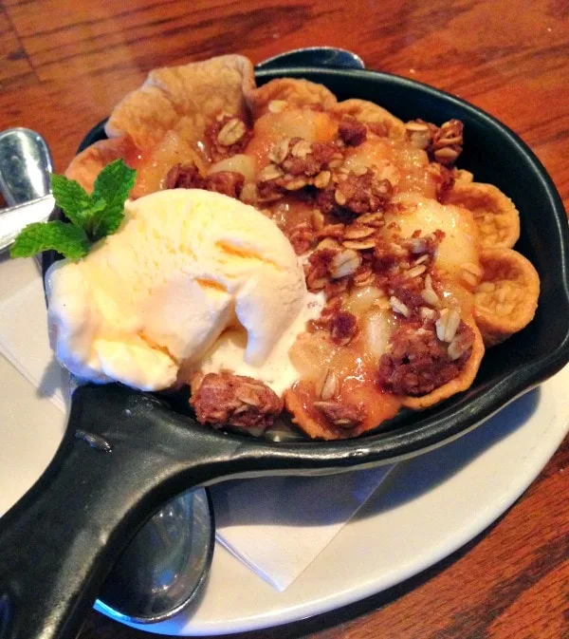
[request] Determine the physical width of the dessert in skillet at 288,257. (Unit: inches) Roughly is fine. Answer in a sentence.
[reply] Side to side, the width of the dessert in skillet at 288,257 is about 6 in.
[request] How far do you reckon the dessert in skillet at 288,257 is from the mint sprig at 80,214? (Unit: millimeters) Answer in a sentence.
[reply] The vector from the dessert in skillet at 288,257 to the mint sprig at 80,214 has a length of 62 mm.
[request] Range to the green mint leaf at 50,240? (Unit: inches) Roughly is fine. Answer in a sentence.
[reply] The green mint leaf at 50,240 sits 10 in from the camera.
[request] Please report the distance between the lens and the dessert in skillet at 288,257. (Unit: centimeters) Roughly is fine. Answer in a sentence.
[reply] Measured from the camera, the dessert in skillet at 288,257 is 28 cm away.
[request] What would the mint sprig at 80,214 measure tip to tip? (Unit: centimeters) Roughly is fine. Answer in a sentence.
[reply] The object referred to as the mint sprig at 80,214 is roughly 4 cm long.
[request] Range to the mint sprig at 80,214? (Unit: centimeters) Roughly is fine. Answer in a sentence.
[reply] Looking through the camera, the mint sprig at 80,214 is about 27 cm away.
